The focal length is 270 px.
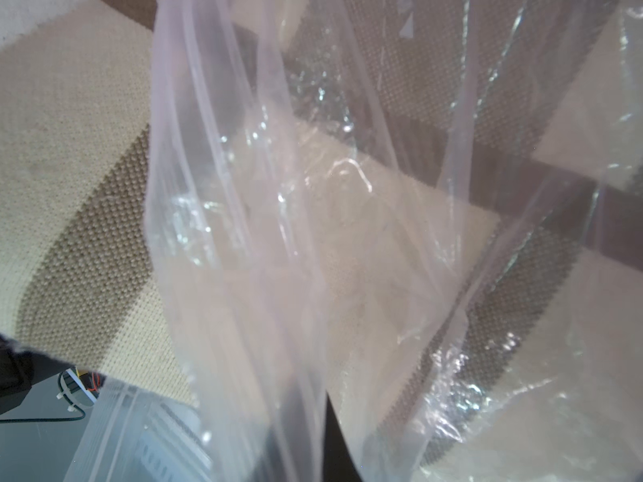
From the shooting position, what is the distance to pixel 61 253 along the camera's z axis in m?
0.09

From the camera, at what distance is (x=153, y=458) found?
0.961 feet

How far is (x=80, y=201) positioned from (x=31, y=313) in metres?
0.04

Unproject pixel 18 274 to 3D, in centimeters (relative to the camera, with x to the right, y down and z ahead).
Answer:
(-10.5, 1.1, 8.5)

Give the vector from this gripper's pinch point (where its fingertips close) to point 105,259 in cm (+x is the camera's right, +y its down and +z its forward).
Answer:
(-7.4, -4.3, 0.1)

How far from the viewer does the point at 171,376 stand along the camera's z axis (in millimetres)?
111

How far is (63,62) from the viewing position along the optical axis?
94 mm

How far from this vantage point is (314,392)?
0.275 feet

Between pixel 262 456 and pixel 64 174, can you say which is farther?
pixel 64 174

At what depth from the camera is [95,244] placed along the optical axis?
0.308 feet

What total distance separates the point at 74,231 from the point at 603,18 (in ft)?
0.63

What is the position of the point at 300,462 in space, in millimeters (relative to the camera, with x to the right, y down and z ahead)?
(-6, 52, 67)

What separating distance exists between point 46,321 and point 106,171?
0.182ft

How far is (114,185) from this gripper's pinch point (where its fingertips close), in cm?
10.1

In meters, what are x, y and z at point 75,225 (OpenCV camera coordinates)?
(-0.090, -0.005, 0.091)

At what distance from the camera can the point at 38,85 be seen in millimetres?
90

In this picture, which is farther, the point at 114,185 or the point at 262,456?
the point at 114,185

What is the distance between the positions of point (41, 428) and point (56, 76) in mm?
506

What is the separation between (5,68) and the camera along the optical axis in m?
0.09

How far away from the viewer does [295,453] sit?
0.223 feet

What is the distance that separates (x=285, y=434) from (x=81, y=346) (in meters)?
0.09

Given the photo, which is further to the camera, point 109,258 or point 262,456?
point 109,258
